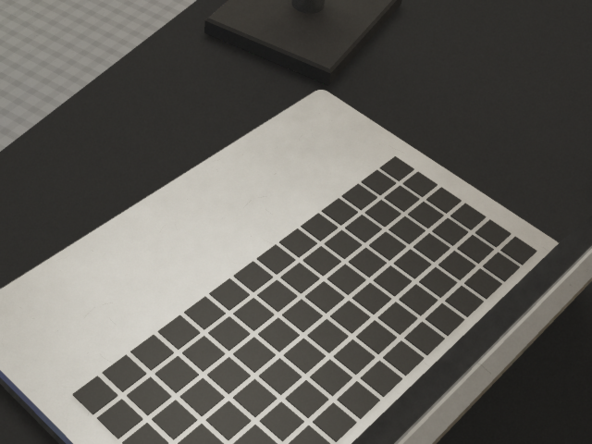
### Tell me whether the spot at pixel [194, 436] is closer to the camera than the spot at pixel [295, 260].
yep

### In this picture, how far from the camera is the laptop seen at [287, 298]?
53.6 cm

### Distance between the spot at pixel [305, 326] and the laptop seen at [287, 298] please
2.1 cm

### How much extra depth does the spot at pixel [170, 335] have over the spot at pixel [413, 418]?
20.4 cm

